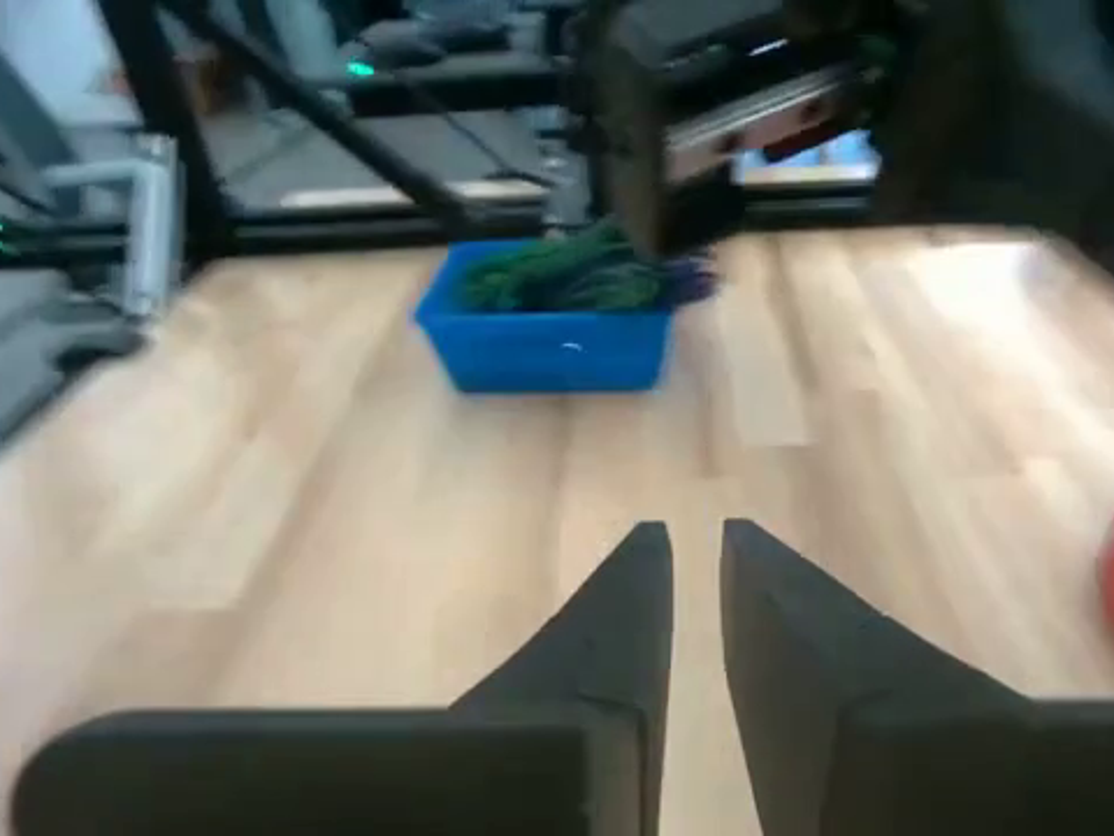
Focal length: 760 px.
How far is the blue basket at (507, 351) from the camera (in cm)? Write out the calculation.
True size ~ 14.1 cm
Edge pixels: (416, 316), (669, 316)
Size in pixels = 669 - 416 = 253 px
Depth = focal length * true size / size in pixels = 760 * 14.1 / 253 = 42.4 cm
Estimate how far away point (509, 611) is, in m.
0.318
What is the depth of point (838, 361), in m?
0.471
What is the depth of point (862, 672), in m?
0.064
